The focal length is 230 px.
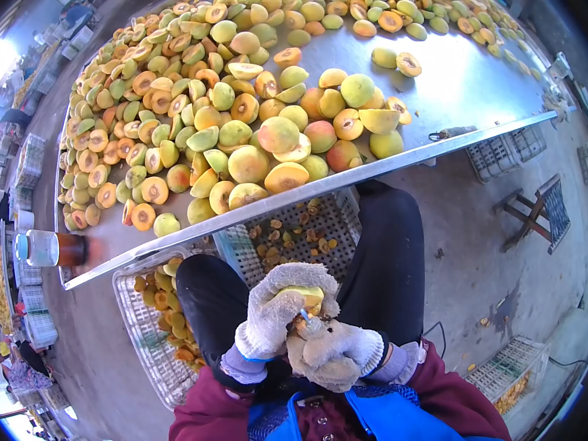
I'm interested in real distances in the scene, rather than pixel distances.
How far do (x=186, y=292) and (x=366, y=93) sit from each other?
488mm

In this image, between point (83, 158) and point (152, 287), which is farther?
point (152, 287)

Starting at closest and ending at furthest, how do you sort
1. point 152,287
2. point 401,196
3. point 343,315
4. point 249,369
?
point 249,369 < point 401,196 < point 343,315 < point 152,287

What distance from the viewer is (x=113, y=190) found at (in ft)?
1.383

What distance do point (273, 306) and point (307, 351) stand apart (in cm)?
6.4

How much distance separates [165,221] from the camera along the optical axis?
1.288 feet

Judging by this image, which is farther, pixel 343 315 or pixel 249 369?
pixel 343 315

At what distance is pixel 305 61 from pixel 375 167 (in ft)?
1.019

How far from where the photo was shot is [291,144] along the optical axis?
1.120 feet

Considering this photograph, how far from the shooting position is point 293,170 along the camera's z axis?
337 mm

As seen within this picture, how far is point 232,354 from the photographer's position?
255 mm

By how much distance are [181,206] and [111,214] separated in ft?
0.767

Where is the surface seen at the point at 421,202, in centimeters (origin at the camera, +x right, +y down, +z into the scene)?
(47.6, -6.4, 74.5)

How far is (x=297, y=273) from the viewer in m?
0.223

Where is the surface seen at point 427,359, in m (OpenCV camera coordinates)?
(0.212, 0.214, 0.254)

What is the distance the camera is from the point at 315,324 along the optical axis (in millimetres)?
227

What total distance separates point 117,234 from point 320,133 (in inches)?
20.99

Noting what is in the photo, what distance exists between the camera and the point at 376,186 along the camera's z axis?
1.402 feet

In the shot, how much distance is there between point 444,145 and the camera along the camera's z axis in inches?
12.77

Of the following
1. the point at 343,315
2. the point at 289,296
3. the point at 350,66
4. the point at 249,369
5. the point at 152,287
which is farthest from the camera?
the point at 152,287

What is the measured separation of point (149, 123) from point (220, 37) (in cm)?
27.0

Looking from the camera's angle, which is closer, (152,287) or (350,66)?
(350,66)

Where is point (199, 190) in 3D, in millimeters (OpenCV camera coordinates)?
(-163, -52, 363)
